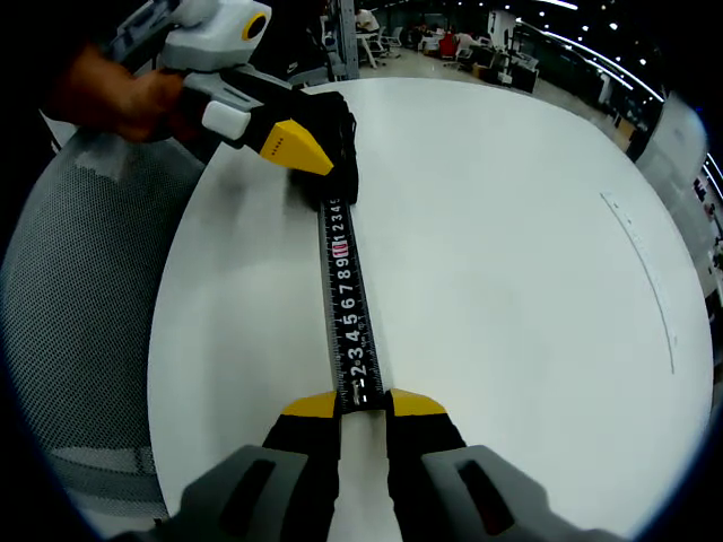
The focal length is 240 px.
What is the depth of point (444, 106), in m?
0.310
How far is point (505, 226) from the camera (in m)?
0.179
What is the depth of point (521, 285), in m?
0.152
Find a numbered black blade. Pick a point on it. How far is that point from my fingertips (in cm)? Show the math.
Where the fingertips would meet: pixel (372, 387), depth: about 12.5 cm
Numbered black blade: pixel (359, 388), depth: about 11.1 cm
Ahead = object depth - fingertip depth = 11.1 - 12.5 = -1.4 cm
Right of the fingertips: about -0.7 cm
Down from the fingertips: about -0.6 cm
Total distance = sqrt(ahead^2 + right^2 + down^2) = sqrt((-1.4)^2 + (-0.7)^2 + (-0.6)^2) = 1.7 cm
